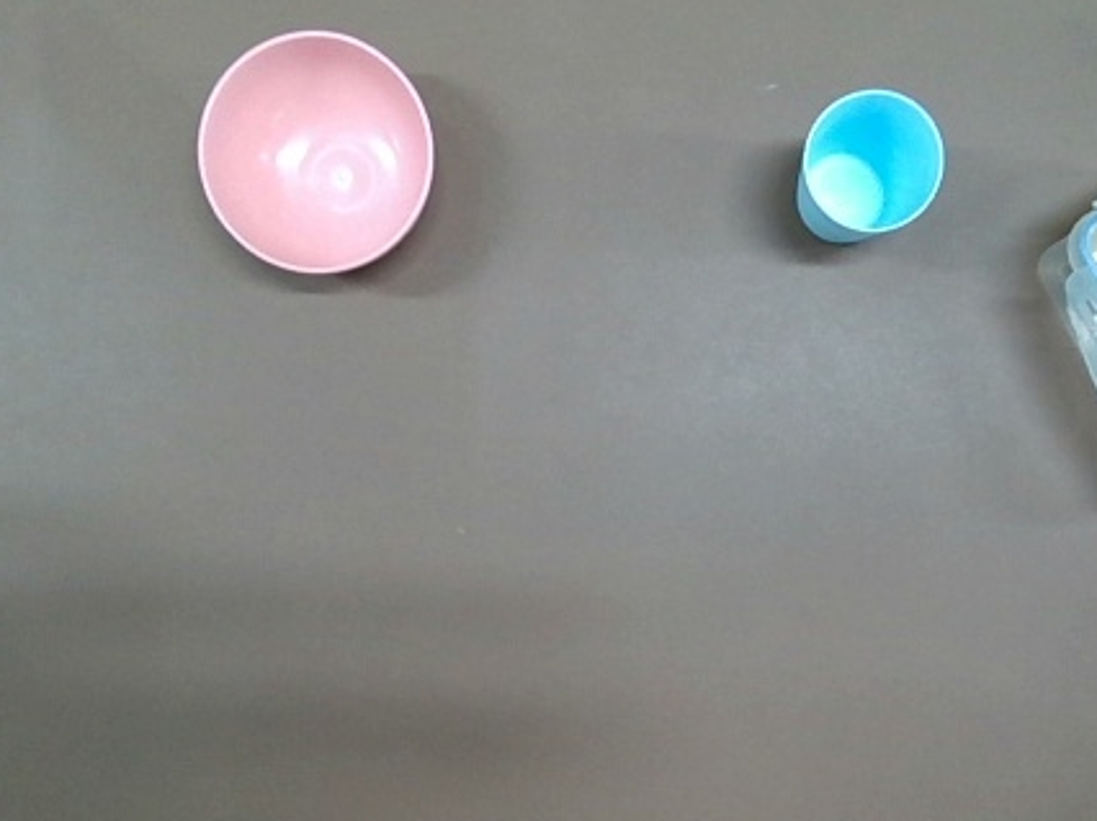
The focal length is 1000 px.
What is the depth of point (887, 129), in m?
0.57
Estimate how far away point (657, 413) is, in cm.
62.8
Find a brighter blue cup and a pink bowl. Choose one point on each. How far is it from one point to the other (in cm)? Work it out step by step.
Brighter blue cup: at (874, 155), depth: about 59.7 cm
Pink bowl: at (312, 142), depth: about 59.4 cm
Difference in the image plane: about 33.7 cm
Depth difference = 59.7 - 59.4 = 0.3 cm
Distance = sqrt(difference in the image plane^2 + depth difference^2) = sqrt(33.7^2 + 0.3^2) = 33.7 cm
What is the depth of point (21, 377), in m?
0.62
